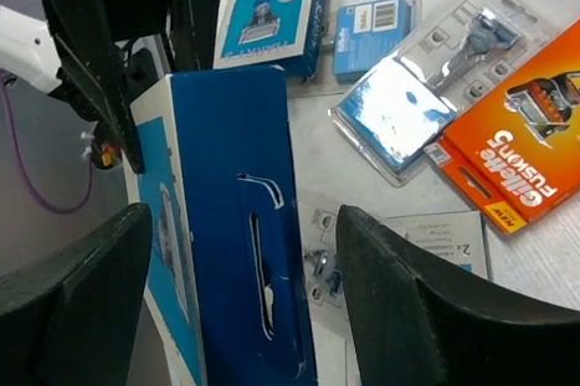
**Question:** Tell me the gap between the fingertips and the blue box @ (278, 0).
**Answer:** about 42.7 centimeters

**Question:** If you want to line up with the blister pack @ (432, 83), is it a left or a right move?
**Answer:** right

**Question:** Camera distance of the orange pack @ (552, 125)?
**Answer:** about 37.8 centimeters

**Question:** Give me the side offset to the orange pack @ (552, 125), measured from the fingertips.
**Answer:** right 24.3 centimeters

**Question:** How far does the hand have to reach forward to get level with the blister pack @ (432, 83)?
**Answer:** about 24.7 centimeters

